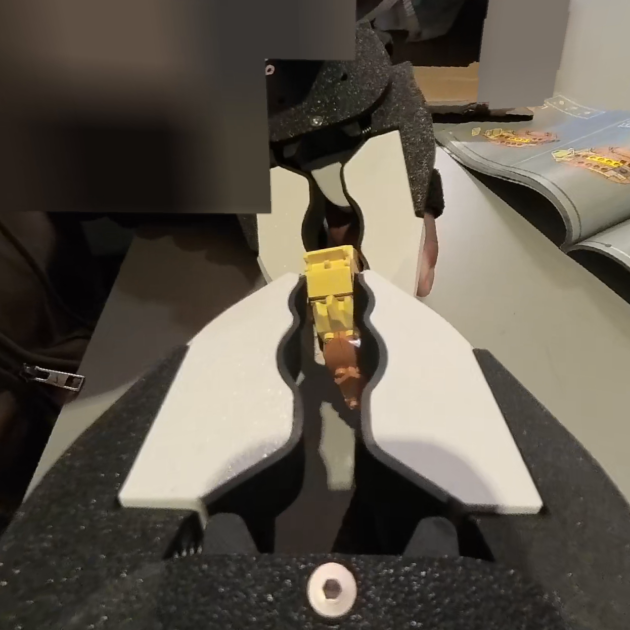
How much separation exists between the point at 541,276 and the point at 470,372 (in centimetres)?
20.7

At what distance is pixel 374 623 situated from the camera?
4.8cm

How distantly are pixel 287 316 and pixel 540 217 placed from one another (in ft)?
0.848

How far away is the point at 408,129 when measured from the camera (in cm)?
16.6

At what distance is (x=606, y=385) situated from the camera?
0.210 m

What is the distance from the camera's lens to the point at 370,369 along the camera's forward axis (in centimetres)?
10.2

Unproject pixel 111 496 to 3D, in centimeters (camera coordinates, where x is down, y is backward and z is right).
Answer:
(2.8, -6.6, -3.1)

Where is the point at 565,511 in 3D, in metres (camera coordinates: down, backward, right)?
(0.030, -0.062, 0.039)

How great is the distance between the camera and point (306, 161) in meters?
0.193

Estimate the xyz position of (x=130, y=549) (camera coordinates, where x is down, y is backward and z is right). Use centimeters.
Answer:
(3.3, -5.9, -2.6)

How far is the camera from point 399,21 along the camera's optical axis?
468 millimetres

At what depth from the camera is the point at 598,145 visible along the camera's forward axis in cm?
27.5

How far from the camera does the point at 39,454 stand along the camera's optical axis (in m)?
0.258

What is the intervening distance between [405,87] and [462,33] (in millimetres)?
408

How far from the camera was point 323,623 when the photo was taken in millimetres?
48

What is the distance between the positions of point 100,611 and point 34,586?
0.013 m

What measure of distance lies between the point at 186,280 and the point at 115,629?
0.916 ft
